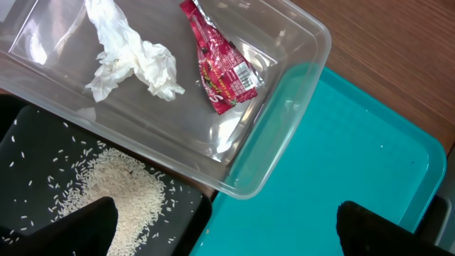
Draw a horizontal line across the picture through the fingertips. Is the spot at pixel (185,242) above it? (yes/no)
No
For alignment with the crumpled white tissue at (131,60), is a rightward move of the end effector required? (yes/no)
No
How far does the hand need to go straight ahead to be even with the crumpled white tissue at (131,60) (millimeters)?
181 millimeters
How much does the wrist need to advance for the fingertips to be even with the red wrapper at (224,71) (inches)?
8.4 inches
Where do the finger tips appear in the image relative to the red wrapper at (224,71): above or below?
Below
